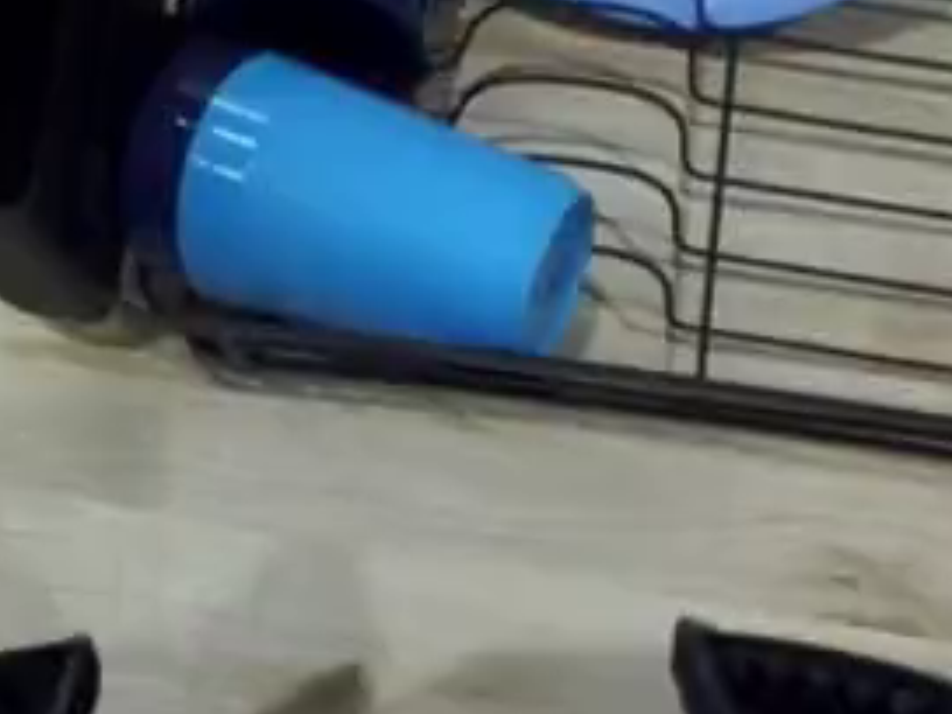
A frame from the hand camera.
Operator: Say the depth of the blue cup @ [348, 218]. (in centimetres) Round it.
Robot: 35 centimetres
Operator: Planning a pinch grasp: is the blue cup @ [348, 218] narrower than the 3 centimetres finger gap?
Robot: No
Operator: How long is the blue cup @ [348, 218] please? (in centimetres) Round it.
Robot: 13 centimetres
